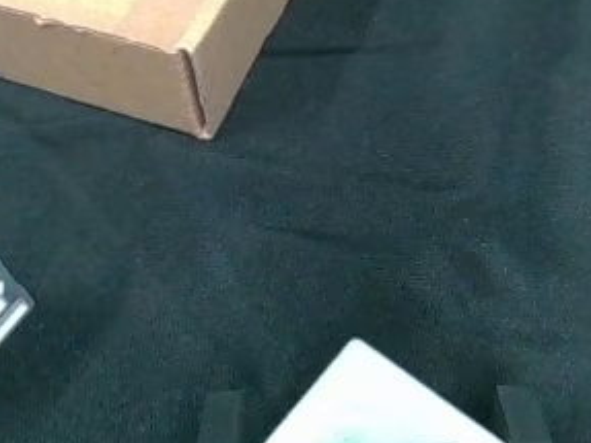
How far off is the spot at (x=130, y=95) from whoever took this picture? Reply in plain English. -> The spot at (x=130, y=95) sits 24.0 cm from the camera.
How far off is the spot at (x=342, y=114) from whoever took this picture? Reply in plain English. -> The scene depth at the spot at (x=342, y=114) is 25.1 cm.
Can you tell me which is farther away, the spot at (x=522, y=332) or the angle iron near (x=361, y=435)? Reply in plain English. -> Comparing the angle iron near (x=361, y=435) and the spot at (x=522, y=332), the more distant object is the spot at (x=522, y=332).
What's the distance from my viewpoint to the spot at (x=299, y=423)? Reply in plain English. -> The spot at (x=299, y=423) has a depth from the camera of 17.8 cm.
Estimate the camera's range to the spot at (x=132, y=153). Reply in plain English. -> The range from the camera to the spot at (x=132, y=153) is 24.6 cm.
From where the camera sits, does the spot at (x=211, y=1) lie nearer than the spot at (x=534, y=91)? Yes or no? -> yes
